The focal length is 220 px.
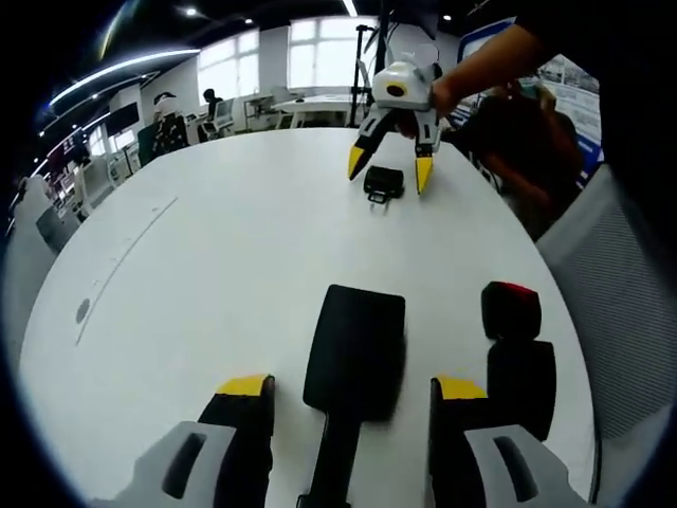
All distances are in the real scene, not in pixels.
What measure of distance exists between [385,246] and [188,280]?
0.192m

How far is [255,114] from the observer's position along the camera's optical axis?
2.887 m

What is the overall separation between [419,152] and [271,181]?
214 mm

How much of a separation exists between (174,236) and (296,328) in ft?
0.692

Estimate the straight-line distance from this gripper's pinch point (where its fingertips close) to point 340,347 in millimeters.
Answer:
20

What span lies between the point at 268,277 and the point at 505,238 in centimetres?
27.3

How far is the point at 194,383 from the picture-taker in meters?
0.111

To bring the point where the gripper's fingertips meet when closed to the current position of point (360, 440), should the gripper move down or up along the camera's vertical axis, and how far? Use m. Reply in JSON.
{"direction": "down", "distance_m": 0.039}

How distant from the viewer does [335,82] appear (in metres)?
2.727

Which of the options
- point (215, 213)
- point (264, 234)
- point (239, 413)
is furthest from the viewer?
point (215, 213)

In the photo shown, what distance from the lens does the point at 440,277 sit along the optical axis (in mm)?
184

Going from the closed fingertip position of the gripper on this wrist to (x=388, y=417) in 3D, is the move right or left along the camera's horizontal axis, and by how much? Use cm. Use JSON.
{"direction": "right", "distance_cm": 2.0}

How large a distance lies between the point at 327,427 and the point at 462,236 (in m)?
0.224

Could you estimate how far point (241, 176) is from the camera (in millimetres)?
323

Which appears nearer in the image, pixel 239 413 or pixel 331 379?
pixel 239 413

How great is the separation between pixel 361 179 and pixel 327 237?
141 millimetres

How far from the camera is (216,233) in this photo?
218 millimetres

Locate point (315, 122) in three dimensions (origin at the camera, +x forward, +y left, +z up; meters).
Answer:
(1.988, 0.349, 1.551)

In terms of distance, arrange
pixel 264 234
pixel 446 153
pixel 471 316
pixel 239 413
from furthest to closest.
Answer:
pixel 446 153 > pixel 264 234 > pixel 471 316 > pixel 239 413

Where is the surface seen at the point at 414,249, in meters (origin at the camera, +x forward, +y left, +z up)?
(0.207, -0.062, 0.018)

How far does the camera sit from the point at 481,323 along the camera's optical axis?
0.153 m

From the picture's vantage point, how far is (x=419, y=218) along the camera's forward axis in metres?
0.243

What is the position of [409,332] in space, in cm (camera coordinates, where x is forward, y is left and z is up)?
(14.8, -4.3, -4.5)

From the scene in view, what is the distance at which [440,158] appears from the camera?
41.0 cm

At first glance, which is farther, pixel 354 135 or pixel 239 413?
pixel 354 135

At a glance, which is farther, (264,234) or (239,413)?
(264,234)

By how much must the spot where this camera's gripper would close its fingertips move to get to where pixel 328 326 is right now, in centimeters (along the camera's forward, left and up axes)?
(0.3, 1.4, 2.7)
